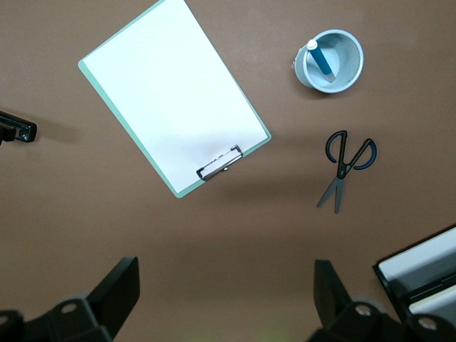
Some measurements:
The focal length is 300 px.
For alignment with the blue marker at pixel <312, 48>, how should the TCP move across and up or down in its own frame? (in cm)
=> It's 10.3 centimetres to the right and 18.3 centimetres up.
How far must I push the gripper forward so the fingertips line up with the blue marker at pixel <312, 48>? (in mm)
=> Approximately 276 millimetres.
